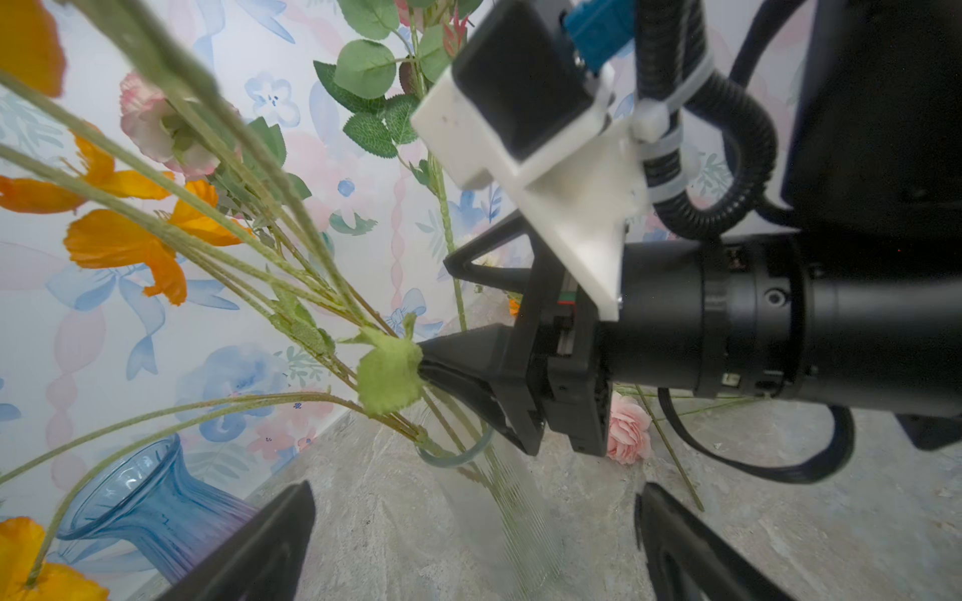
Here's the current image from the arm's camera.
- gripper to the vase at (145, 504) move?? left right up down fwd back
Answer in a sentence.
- Move the gripper 295 millimetres left, 198 millimetres down and 141 millimetres forward.
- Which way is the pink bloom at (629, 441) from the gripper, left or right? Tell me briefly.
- Looks like right.
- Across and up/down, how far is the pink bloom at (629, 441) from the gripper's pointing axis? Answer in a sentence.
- To line the gripper up with the pink bloom at (629, 441) in its own frame, it should move 174 millimetres right and 199 millimetres down.
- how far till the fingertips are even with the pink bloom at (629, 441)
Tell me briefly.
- About 204 millimetres along the axis.
